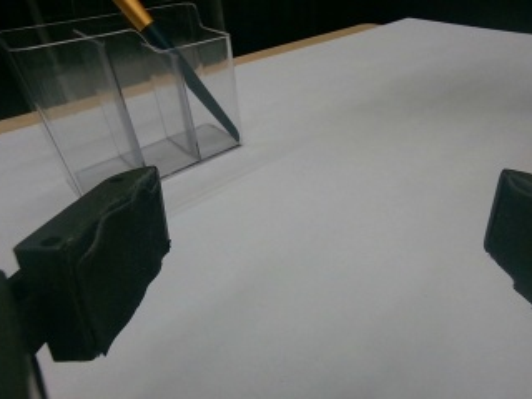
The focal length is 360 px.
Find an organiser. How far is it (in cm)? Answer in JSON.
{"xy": [125, 118], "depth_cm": 22.6}
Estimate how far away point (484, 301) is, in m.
0.17
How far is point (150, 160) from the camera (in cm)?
24.9
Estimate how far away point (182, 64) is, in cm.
23.4
